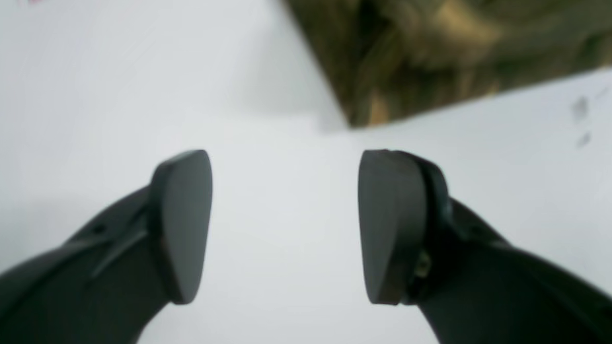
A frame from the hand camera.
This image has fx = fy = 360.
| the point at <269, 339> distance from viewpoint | 23 cm |
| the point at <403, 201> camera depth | 8 cm |
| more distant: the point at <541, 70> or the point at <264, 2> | the point at <264, 2> |
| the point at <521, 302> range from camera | 6 cm |
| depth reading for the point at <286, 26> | 20 cm |
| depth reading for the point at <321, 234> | 21 cm |
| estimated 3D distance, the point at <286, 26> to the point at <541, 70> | 13 cm |
